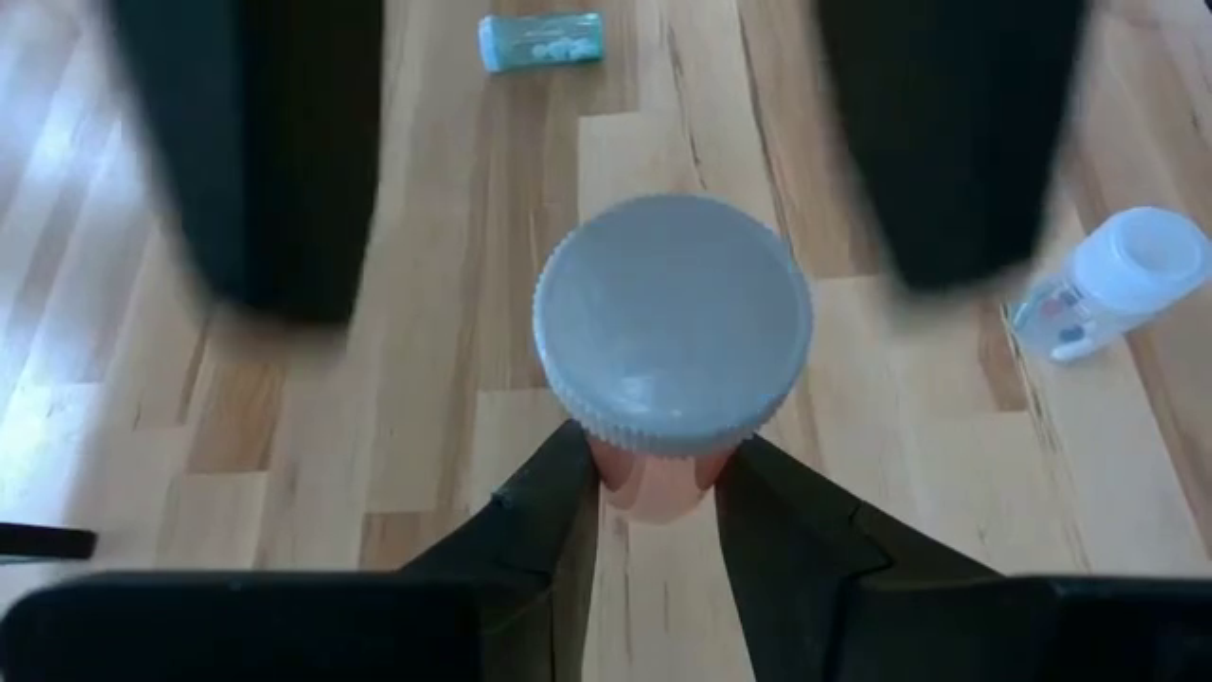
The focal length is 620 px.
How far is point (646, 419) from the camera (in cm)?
5.8
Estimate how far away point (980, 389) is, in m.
0.241
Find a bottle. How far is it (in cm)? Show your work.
Position in the image: (1133, 268)
Edge pixels: (1081, 241), (1136, 325)
Apparent size = √((1136 − 1081)² + (325 − 241)²) = 100 px
Physical size ≈ 3.3 cm
Distance from the camera = focal length × physical size ÷ apparent size = 620 × 3.3 ÷ 100 = 20.5 cm
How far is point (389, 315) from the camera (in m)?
0.281
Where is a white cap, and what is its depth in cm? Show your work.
Position in the image: (671, 294)
Edge pixels: (534, 325), (809, 325)
Apparent size = 809 − 534 = 275 px
Physical size ≈ 2.7 cm
Distance from the camera = focal length × physical size ÷ apparent size = 620 × 2.7 ÷ 275 = 6.1 cm
